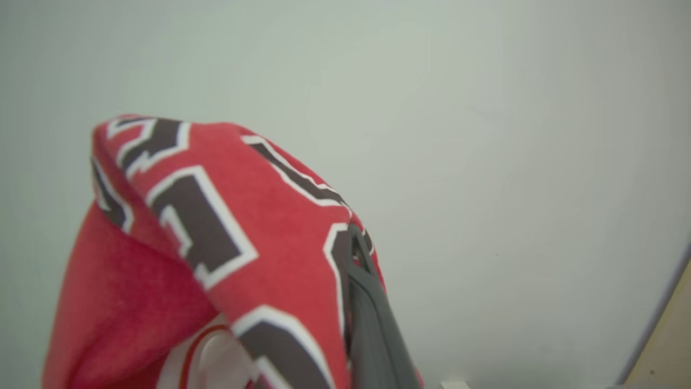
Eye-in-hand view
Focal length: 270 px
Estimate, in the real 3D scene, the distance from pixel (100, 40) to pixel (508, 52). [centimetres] 67.5
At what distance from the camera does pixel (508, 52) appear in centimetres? 47.2
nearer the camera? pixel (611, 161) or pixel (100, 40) pixel (100, 40)
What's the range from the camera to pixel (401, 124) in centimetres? 47.4
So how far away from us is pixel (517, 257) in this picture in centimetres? 58.7
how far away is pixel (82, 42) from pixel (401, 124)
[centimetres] 51.4
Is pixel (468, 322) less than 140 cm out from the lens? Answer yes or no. yes
